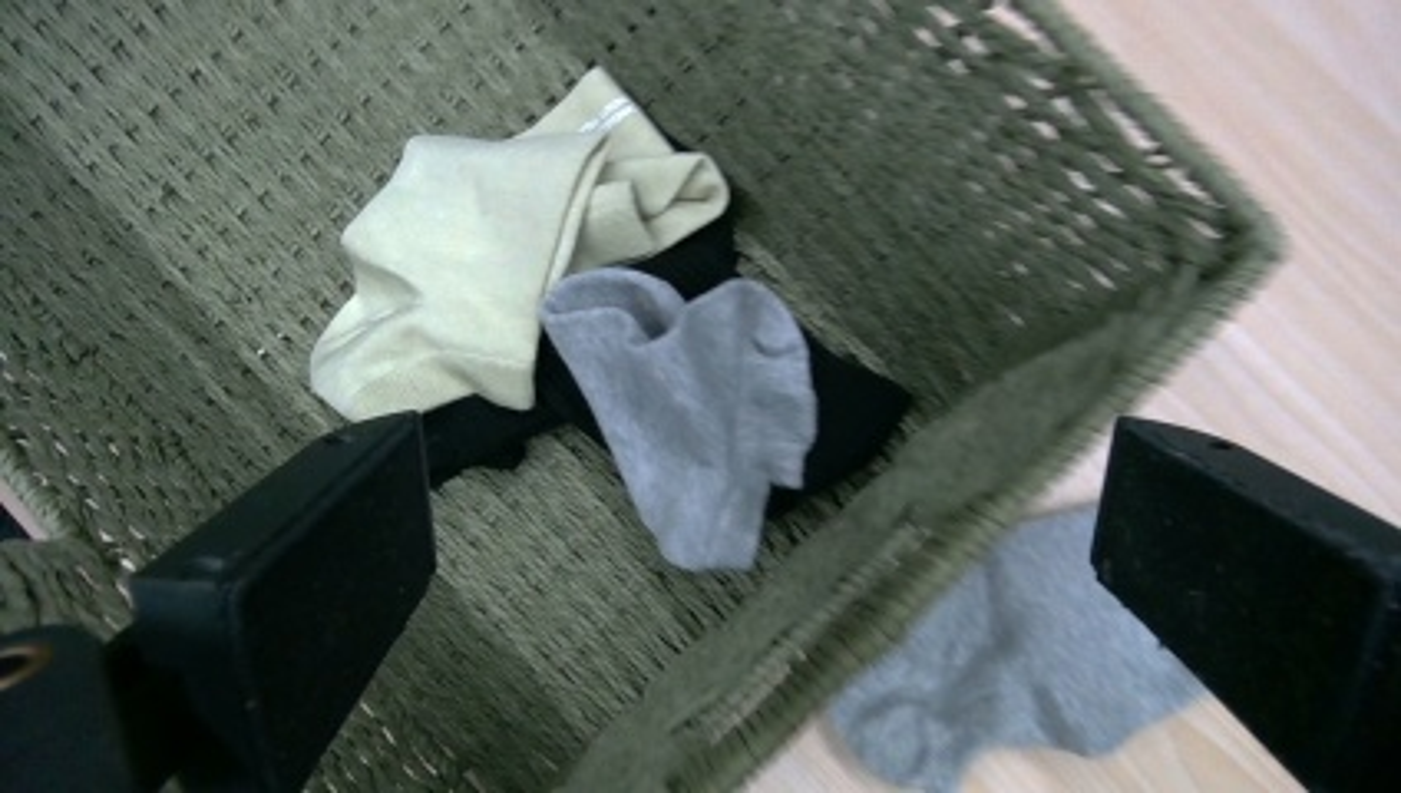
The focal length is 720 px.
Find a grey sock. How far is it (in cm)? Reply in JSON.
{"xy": [692, 375], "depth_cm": 19.7}
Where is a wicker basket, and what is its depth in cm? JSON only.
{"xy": [999, 232], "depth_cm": 22.1}
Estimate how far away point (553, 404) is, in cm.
23.6
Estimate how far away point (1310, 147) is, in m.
0.28
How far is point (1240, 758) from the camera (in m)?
0.26
